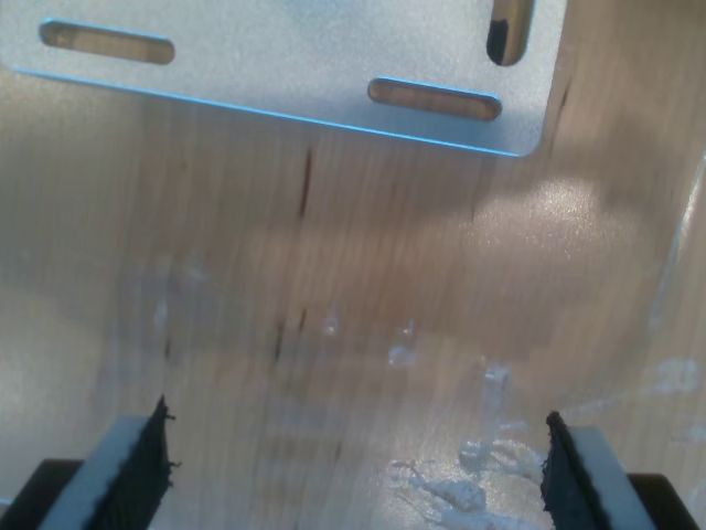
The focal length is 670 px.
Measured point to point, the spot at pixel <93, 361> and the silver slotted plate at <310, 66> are 3.6 inches apart.
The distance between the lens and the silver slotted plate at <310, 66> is 6.2 inches.
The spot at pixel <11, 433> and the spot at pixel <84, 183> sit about 2.7 inches from each other.
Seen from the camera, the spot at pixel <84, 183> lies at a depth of 6.5 inches.
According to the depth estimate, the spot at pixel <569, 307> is 6.6 inches from the camera.
